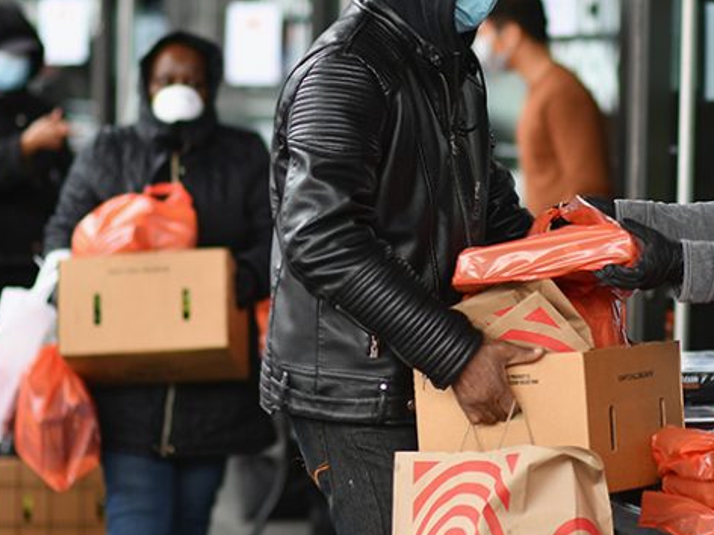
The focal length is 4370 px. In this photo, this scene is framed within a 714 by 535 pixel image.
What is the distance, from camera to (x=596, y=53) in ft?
50.8

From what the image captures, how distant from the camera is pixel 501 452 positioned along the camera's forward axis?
691 centimetres

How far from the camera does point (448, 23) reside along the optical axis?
313 inches

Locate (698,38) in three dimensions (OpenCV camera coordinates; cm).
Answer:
(97, -65, 1237)

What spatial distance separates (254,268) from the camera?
38.0ft

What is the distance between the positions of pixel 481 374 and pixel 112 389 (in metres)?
4.49

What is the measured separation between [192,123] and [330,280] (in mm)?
4359

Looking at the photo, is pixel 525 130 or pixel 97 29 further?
pixel 97 29

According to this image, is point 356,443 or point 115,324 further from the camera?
point 115,324

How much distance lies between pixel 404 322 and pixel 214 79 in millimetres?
4881

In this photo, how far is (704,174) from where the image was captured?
12.5 metres

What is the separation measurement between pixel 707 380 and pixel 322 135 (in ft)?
4.34

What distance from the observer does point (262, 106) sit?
1915cm

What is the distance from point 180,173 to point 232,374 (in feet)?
2.10

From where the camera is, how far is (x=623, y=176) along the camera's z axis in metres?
13.4

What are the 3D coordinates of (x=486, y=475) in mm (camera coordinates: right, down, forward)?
(203, 327, 6878)

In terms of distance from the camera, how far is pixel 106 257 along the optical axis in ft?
36.1

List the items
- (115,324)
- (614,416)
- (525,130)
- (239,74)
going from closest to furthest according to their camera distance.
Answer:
(614,416)
(115,324)
(525,130)
(239,74)

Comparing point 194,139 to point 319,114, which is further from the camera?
point 194,139

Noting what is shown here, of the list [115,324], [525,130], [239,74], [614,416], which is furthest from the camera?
[239,74]

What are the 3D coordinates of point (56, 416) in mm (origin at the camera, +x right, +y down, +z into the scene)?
(-778, 386, 11373)

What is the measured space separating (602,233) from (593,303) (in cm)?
44

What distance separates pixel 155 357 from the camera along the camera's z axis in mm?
11198
